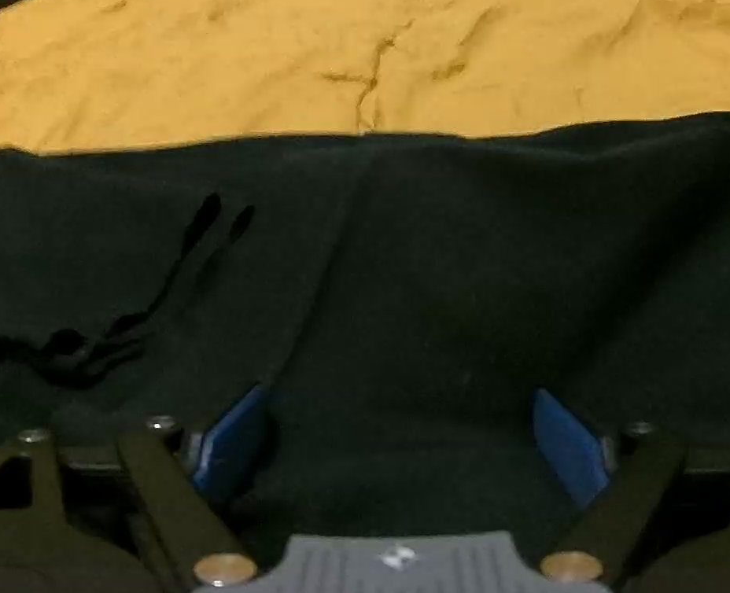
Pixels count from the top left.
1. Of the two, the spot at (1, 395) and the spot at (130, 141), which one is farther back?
the spot at (130, 141)
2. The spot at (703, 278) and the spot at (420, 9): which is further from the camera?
the spot at (420, 9)
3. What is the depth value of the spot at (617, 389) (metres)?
0.140m
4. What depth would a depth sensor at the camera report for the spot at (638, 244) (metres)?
0.149m
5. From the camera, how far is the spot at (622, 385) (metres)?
0.141m
